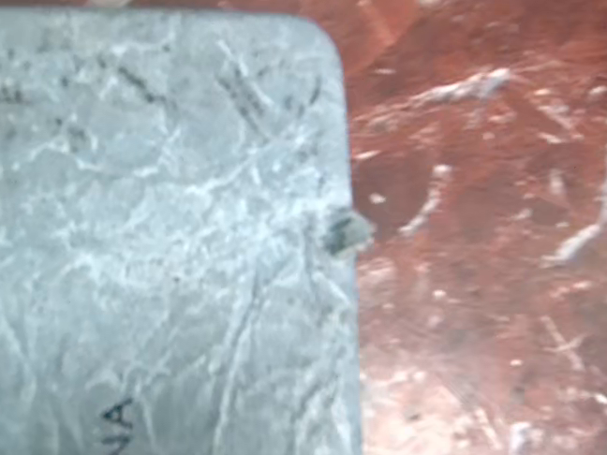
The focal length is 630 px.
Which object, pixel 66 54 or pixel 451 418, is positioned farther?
pixel 451 418

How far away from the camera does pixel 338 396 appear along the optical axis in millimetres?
84

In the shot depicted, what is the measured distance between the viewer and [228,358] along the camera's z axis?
0.079m

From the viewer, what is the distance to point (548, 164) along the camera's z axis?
0.149m

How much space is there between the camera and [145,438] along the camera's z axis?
0.073 meters

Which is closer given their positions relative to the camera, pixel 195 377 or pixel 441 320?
pixel 195 377

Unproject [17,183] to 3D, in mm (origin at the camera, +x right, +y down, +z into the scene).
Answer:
(-35, -5, 71)

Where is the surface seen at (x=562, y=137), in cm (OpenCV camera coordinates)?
(5.0, -1.8, 15.0)

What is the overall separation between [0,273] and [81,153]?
1.7 centimetres

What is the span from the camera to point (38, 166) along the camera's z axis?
7.2 centimetres

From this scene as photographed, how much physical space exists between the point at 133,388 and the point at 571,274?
0.344 feet

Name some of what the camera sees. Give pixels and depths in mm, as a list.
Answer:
- case [108, 306]: 73 mm

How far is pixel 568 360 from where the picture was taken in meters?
0.149

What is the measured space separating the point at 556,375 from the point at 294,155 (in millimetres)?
87

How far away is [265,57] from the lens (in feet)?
0.281

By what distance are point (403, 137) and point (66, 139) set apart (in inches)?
3.08

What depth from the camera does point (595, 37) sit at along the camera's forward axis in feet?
0.505
